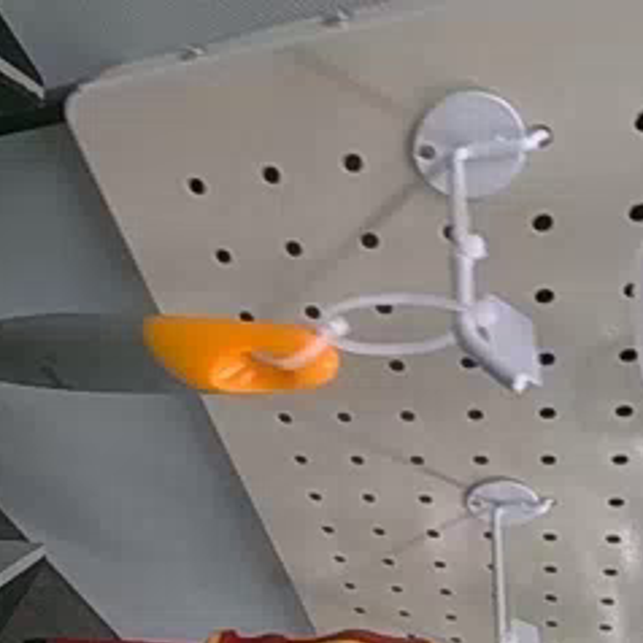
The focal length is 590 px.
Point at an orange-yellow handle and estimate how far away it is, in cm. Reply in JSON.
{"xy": [206, 347], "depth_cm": 12.9}
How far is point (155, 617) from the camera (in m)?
0.539
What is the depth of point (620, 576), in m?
0.298
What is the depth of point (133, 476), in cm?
39.1
